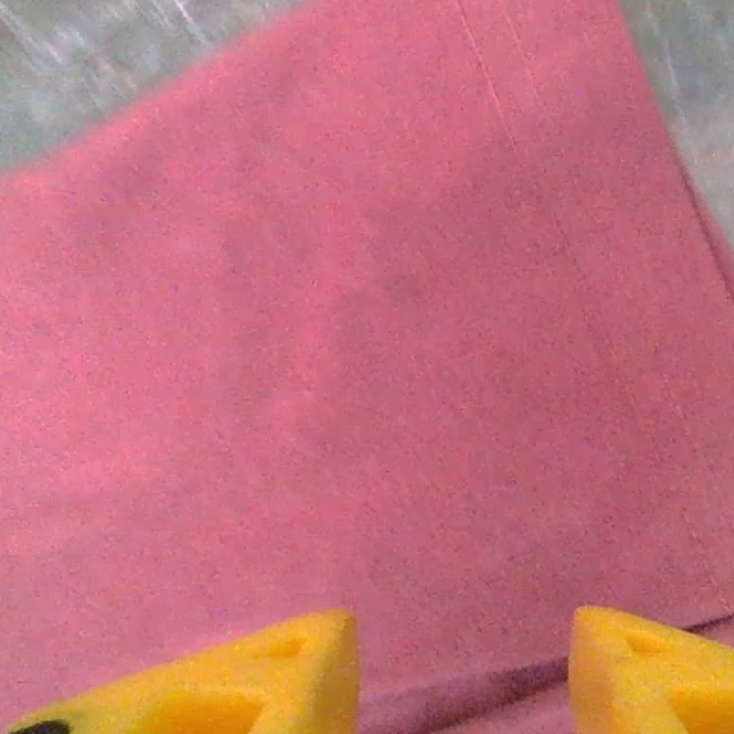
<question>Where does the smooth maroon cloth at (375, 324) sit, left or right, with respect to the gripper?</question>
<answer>Left</answer>
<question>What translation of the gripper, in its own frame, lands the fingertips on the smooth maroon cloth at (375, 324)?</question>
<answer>Left 0.016 m, then up 0.021 m, then forward 0.054 m</answer>
